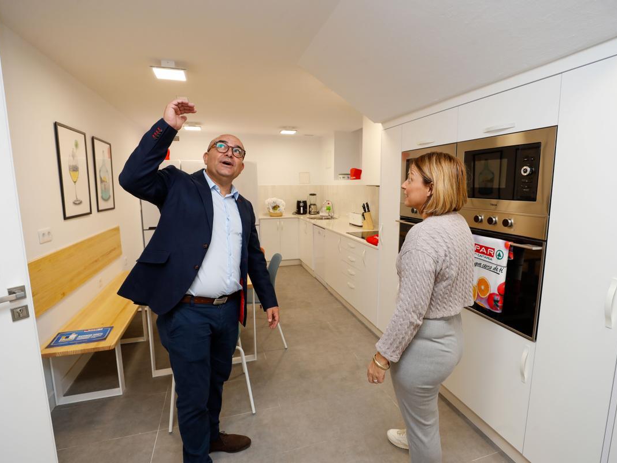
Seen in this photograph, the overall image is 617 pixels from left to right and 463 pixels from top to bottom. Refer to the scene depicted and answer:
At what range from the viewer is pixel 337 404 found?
7.20 feet

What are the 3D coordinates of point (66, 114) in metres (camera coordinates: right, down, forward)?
(-1.95, -0.94, 2.59)

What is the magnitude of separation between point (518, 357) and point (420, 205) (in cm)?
100

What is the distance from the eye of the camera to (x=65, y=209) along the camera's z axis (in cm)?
245

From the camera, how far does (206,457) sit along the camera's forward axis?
157cm

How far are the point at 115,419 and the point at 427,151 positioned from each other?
2763mm

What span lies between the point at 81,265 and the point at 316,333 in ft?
7.19

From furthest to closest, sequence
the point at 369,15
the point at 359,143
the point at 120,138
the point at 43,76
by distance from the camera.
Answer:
the point at 359,143 > the point at 120,138 > the point at 43,76 > the point at 369,15

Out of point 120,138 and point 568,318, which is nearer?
point 568,318

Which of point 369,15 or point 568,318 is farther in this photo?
point 369,15

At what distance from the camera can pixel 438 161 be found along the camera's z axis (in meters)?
1.25

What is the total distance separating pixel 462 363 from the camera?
6.40ft

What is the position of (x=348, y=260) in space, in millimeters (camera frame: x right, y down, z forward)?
(476, 340, 3758)

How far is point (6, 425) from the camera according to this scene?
4.37 ft

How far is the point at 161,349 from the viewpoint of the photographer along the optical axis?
294 cm

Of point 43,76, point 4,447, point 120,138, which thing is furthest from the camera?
point 120,138

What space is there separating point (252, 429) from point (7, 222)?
1674mm

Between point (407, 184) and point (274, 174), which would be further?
point (274, 174)

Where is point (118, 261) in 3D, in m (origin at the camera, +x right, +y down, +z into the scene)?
(-2.18, 0.35, 3.69)

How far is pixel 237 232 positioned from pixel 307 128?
4062 mm

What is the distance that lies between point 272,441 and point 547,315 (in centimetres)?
163

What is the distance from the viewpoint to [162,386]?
2417 mm

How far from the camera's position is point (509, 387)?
5.43 ft
